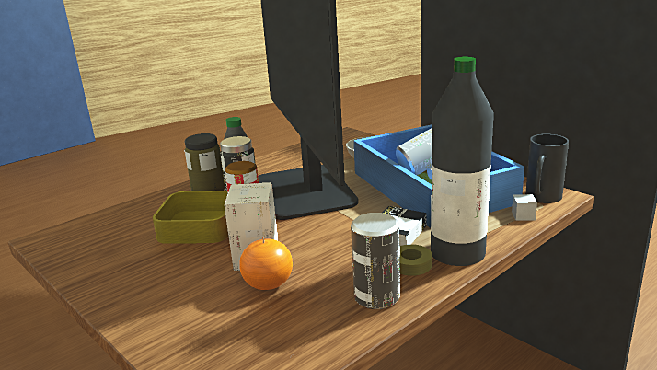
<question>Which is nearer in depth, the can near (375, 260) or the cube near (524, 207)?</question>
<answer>The can near (375, 260) and the cube near (524, 207) differ in depth, and the closer of them is the can.</answer>
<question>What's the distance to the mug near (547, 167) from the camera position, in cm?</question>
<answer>The mug near (547, 167) has a depth from the camera of 107.2 centimeters.</answer>
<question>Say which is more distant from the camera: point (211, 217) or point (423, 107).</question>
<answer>Of the two, point (211, 217) and point (423, 107), the farther is point (423, 107).</answer>
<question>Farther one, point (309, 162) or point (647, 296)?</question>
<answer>Of point (309, 162) and point (647, 296), the one with the larger depth is point (647, 296).</answer>
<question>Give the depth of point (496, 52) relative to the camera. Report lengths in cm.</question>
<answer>Relative to the camera, point (496, 52) sits at a depth of 154.3 centimeters.</answer>
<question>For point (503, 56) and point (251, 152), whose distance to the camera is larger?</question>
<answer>Of point (503, 56) and point (251, 152), the one with the larger depth is point (503, 56).</answer>
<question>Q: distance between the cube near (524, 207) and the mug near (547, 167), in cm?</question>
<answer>The distance separating the cube near (524, 207) and the mug near (547, 167) is roughly 10.0 centimeters.</answer>
